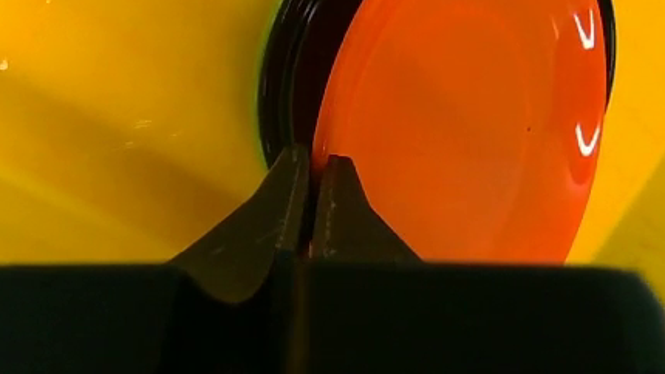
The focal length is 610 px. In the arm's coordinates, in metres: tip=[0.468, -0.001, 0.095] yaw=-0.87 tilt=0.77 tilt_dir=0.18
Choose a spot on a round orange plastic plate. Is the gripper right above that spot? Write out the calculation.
Round orange plastic plate: at (464, 95)
Spot straight below the gripper: (236, 101)
Error right in the picture ~ 0.064 m
Error up in the picture ~ 0.006 m
Picture right, in the arm's axes = (cos(yaw), sin(yaw)) = (cos(-0.87), sin(-0.87)) = (0.645, -0.764)
Picture up, in the arm's axes = (-sin(yaw), cos(yaw)) = (0.764, 0.645)
Move = error right * picture right + error up * picture up = 0.064 * (0.645, -0.764) + 0.006 * (0.764, 0.645) = (0.046, -0.045) m
New position = tip + move = (0.468, -0.001) + (0.046, -0.045) = (0.514, -0.046) m
Distance to move = sqrt(0.046**2 + (-0.045)**2) = 0.064 m
Lined up (within 0.02 m)? 0.064 >= 0.02, so no
